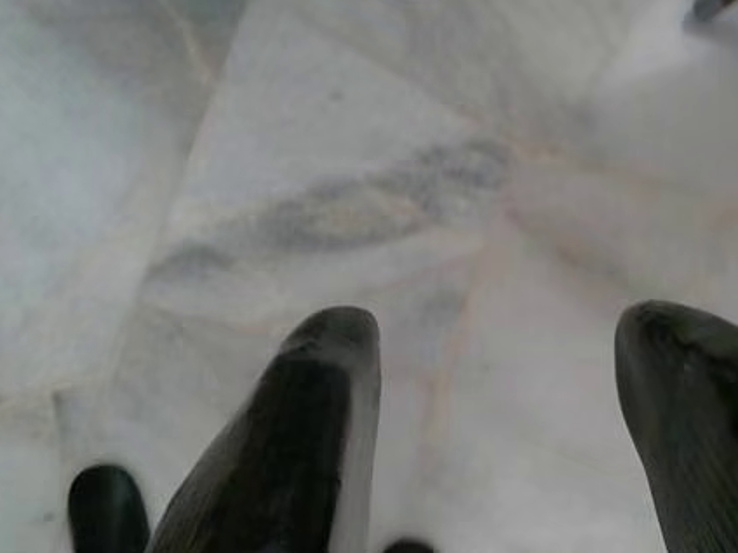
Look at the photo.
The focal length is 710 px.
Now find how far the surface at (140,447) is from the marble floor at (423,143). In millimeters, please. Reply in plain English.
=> The 3D distance between the marble floor at (423,143) and the surface at (140,447) comes to 413 millimeters.
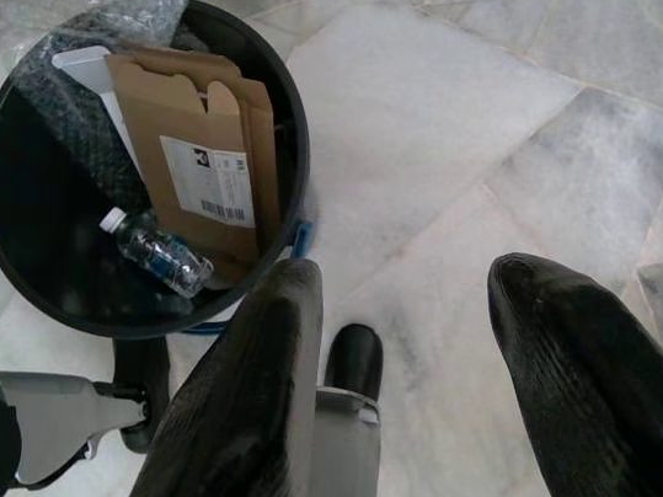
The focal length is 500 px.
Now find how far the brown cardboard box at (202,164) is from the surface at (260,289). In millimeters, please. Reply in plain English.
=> The 3D distance between the surface at (260,289) and the brown cardboard box at (202,164) comes to 436 millimeters.
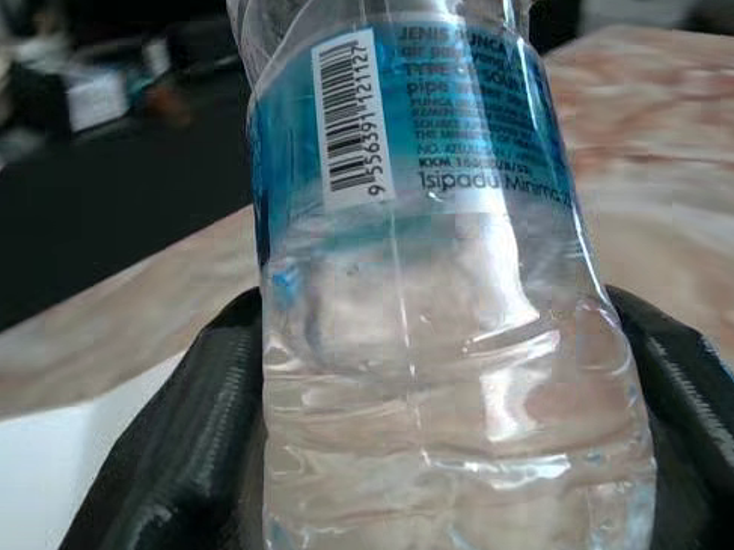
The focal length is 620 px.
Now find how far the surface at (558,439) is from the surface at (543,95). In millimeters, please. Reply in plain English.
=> The 3D distance between the surface at (543,95) and the surface at (558,439) comes to 51 millimeters.
